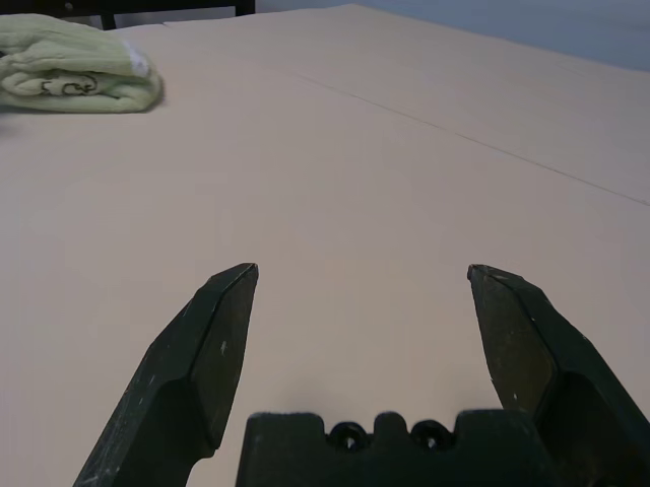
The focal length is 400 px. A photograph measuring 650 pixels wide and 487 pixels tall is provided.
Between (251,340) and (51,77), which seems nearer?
(251,340)

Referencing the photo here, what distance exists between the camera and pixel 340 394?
190 mm

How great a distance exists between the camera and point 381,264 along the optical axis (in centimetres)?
26.5

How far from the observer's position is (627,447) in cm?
6.4

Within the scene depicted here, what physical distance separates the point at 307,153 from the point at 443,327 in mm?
213

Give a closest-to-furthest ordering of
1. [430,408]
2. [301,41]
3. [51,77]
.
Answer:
[430,408]
[51,77]
[301,41]

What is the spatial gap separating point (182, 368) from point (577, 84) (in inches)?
32.09

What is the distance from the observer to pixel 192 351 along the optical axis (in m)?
0.081

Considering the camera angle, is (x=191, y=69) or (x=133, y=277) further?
(x=191, y=69)

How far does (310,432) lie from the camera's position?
0.062 meters

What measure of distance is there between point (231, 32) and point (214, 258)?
601mm

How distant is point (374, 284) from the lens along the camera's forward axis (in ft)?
0.820

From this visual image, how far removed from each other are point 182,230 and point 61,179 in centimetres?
11.8

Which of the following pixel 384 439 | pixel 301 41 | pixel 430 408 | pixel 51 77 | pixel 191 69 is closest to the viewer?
pixel 384 439

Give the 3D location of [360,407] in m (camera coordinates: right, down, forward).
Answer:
(0.019, 0.077, 0.186)

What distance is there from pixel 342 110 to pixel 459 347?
0.332 metres

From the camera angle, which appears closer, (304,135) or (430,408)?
(430,408)

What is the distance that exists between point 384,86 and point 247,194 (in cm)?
33.3

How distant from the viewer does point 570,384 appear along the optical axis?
0.076m

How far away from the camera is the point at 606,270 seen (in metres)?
0.287

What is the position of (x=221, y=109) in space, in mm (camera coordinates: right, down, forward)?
(-106, -145, 436)

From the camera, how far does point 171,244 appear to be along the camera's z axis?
260 millimetres

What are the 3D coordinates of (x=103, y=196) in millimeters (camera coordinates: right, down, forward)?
(-158, -34, 293)
